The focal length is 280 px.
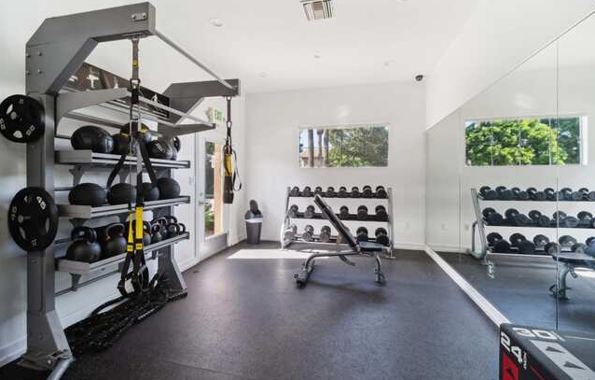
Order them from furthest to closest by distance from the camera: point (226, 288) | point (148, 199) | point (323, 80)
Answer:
point (323, 80), point (226, 288), point (148, 199)

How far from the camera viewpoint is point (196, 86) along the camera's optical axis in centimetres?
303

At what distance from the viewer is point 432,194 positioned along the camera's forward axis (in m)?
4.59

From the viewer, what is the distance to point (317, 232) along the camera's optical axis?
5.42 meters

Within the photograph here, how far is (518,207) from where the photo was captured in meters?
2.49

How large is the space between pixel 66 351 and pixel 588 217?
3.43 metres

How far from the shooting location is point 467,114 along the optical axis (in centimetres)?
314

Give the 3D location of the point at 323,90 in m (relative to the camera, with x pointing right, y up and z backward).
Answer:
(0.51, 1.96, -5.44)

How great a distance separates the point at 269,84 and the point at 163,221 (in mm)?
3443

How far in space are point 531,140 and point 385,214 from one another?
2510mm

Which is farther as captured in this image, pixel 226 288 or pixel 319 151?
pixel 319 151

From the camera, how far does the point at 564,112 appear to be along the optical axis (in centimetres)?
179

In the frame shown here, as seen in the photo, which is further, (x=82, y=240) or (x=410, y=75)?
(x=410, y=75)

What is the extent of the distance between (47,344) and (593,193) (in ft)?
11.8

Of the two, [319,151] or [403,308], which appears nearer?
[403,308]

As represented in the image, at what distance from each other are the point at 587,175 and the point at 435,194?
278cm

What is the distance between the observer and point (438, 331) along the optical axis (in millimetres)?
2308

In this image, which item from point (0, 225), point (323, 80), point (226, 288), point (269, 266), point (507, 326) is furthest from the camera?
point (323, 80)

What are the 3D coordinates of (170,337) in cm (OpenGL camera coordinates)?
(-101, -117, -220)

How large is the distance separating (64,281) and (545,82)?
3.95 meters

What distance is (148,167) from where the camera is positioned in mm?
1567

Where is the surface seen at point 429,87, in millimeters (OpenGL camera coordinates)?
(2253, 1751, -4725)

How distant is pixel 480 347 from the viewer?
6.83 ft
